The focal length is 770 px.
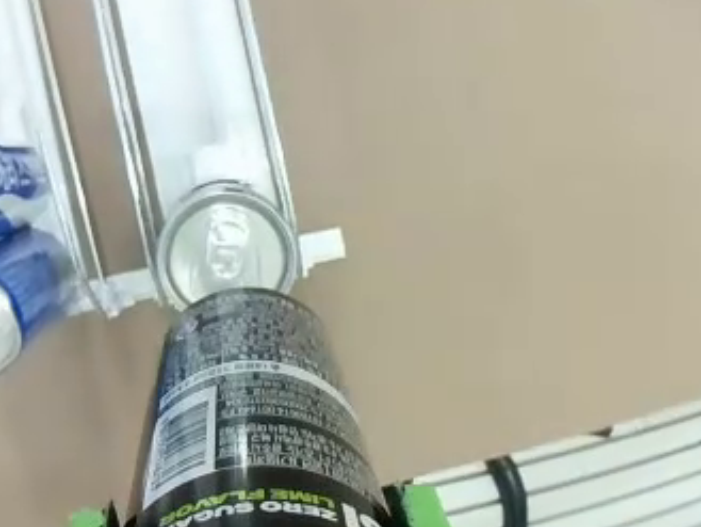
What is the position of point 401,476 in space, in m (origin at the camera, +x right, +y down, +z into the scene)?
(0.035, 0.134, 0.476)

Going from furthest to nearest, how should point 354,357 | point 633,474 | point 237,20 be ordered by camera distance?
point 633,474, point 354,357, point 237,20

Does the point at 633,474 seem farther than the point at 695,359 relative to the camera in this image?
Yes

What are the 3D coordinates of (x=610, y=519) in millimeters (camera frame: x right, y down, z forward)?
(246, 230, 663)

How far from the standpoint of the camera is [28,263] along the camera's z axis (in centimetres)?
33.2

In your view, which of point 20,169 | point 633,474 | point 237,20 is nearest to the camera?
point 20,169

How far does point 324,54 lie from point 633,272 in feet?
0.785

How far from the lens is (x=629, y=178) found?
0.475 m

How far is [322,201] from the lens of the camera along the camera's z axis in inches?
17.52

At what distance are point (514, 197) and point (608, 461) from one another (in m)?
0.316

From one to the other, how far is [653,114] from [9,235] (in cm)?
39.2

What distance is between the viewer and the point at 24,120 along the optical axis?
40.4 cm

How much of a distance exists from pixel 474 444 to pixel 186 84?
0.281 meters

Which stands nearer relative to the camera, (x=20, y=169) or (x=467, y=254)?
(x=20, y=169)

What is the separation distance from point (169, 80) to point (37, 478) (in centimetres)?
25.6

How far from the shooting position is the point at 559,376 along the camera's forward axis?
0.485 metres

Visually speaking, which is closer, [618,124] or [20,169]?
[20,169]

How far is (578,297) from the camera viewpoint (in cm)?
48.0

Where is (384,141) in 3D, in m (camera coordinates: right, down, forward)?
(0.021, -0.070, 0.446)

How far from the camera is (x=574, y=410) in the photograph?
0.491 m

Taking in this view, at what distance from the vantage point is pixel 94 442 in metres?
0.441

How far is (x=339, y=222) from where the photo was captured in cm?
44.9

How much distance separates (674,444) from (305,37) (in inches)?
19.56
